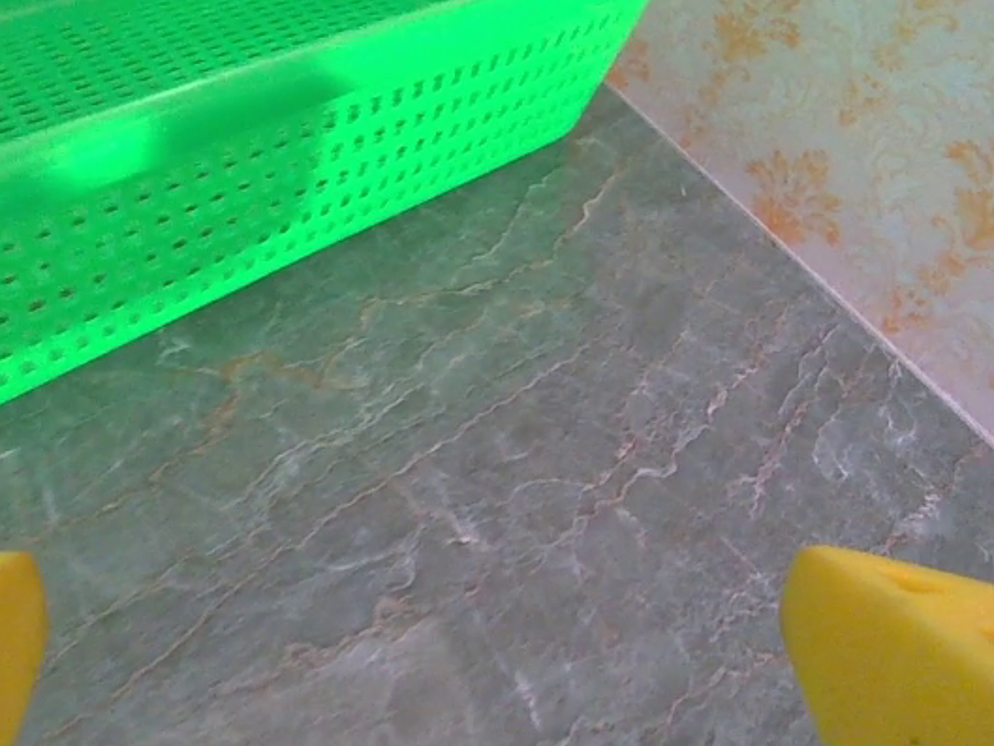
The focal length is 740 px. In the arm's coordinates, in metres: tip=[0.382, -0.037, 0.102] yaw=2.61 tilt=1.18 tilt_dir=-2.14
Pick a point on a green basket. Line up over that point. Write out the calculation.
Green basket: at (106, 91)
Where the gripper would land: (380, 737)
Error right in the image ≈ -0.117 m
Error up in the image ≈ 0.222 m
Image right, in the arm's axes = (cos(yaw), sin(yaw)) = (cos(2.61), sin(2.61)) = (-0.862, 0.507)
Image up, in the arm's axes = (-sin(yaw), cos(yaw)) = (-0.507, -0.862)
Move = error right × image right + error up × image up = -0.117 × (-0.862, 0.507) + 0.222 × (-0.507, -0.862) = (-0.012, -0.251) m
New position = tip + move = (0.382, -0.037) + (-0.012, -0.251) = (0.370, -0.288) m
Length of the move = √((-0.012)² + (-0.251)²) = 0.251 m
Lined up to begin with (within 0.02 m)? 0.251 ≥ 0.02, so no
